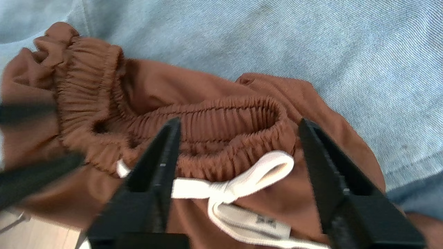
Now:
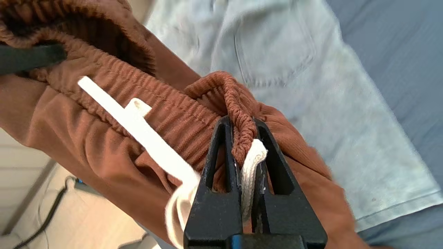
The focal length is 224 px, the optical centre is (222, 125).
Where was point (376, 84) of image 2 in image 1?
out of view
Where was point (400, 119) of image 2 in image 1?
out of view
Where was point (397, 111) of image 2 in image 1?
out of view
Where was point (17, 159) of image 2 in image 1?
out of view
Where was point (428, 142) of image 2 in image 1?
out of view
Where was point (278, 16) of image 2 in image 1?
out of view
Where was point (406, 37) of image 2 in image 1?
out of view
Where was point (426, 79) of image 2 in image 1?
out of view
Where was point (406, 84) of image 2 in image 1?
out of view
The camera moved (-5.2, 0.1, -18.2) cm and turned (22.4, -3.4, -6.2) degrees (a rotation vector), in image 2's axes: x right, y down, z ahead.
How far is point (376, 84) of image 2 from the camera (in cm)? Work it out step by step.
Same point in image 1: out of view, so can't triangulate
Estimated depth ≈ 30.0 cm
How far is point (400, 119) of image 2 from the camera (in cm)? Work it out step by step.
Same point in image 1: out of view, so can't triangulate
Estimated depth ≈ 28.6 cm
